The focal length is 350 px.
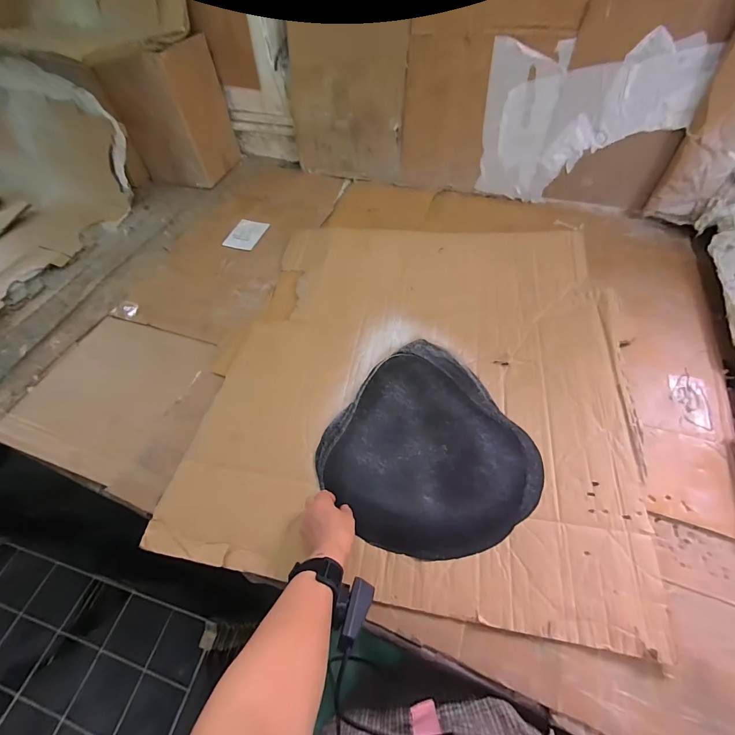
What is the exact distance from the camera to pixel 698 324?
0.734 m

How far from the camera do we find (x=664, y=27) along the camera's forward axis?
757 millimetres

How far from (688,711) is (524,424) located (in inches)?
15.72

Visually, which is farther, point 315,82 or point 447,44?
point 315,82

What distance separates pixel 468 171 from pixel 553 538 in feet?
3.399

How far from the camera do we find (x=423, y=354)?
2.422 feet

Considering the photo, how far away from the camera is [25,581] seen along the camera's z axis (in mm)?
722

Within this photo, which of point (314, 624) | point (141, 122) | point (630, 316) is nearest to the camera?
point (314, 624)

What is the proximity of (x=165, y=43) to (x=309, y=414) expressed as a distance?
45.30 inches

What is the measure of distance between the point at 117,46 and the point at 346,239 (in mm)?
809

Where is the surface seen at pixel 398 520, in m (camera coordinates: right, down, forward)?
(0.050, 0.250, 0.565)

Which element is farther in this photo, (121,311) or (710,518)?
(121,311)

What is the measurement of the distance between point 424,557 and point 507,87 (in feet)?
3.722

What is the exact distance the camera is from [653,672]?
17.60 inches

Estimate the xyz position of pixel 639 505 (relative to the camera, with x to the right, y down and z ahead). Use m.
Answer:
(0.427, 0.217, 0.544)

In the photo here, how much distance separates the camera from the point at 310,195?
1192 millimetres

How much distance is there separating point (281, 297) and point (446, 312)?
1.359 ft

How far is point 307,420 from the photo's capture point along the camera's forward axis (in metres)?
0.693

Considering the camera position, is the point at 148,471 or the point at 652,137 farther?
the point at 652,137

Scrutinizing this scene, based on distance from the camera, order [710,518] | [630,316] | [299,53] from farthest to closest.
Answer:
[299,53] → [630,316] → [710,518]

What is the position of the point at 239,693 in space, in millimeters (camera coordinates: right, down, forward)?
(-97, 246, 263)

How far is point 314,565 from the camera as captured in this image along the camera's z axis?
422 millimetres

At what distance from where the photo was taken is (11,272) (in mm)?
997
